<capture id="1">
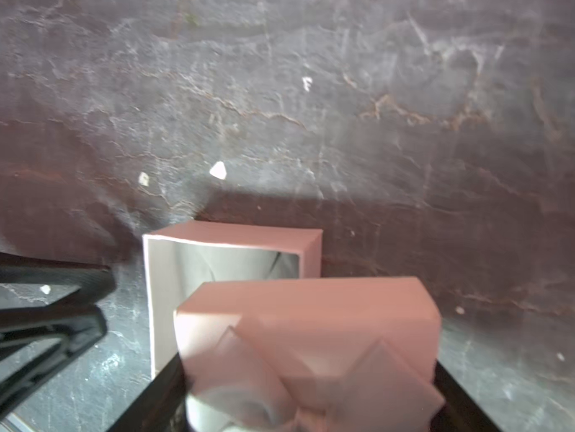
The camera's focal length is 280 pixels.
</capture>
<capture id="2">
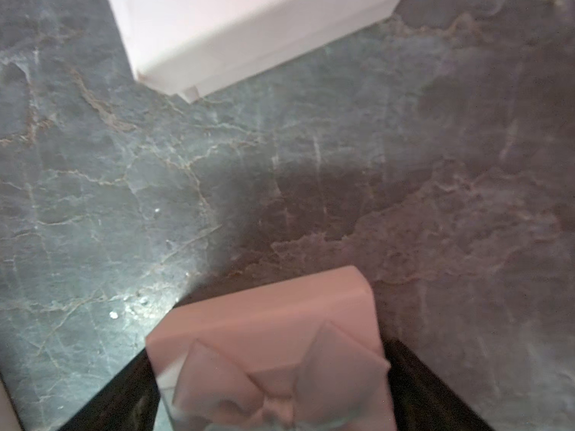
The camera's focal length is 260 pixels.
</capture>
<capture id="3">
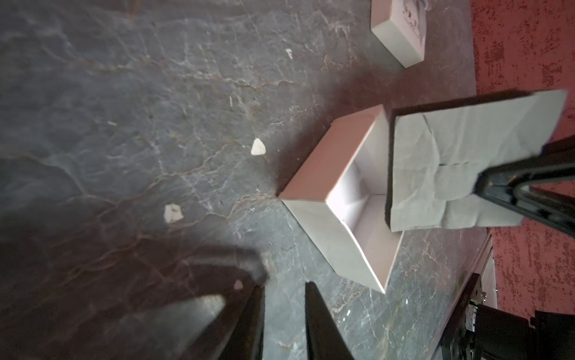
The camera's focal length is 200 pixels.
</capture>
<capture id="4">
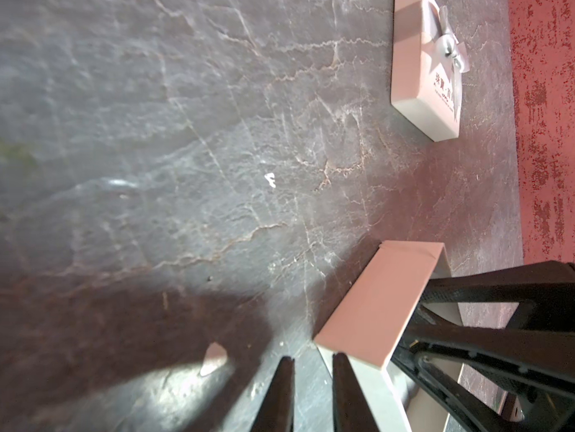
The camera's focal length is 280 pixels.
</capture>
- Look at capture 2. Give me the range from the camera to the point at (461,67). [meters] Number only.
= 0.088
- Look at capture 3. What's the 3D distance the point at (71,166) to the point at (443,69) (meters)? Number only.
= 0.428
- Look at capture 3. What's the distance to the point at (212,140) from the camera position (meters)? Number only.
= 0.091
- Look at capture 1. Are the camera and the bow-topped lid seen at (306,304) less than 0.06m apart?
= no
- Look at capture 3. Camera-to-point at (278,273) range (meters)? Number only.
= 0.111
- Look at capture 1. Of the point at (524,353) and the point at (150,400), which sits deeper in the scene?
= point at (524,353)
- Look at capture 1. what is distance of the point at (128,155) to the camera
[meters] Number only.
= 0.162
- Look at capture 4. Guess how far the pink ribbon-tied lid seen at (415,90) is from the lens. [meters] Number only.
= 0.160
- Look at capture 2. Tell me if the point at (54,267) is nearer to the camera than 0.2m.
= yes
